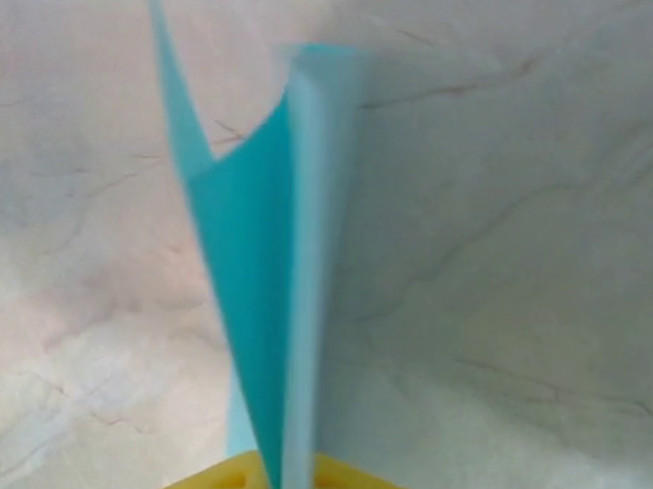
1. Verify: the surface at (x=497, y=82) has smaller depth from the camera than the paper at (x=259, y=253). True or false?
True
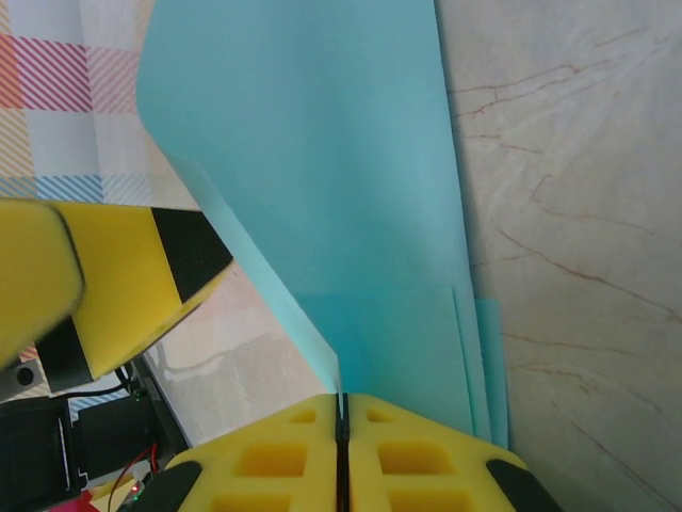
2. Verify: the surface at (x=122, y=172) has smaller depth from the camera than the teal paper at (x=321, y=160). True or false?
False
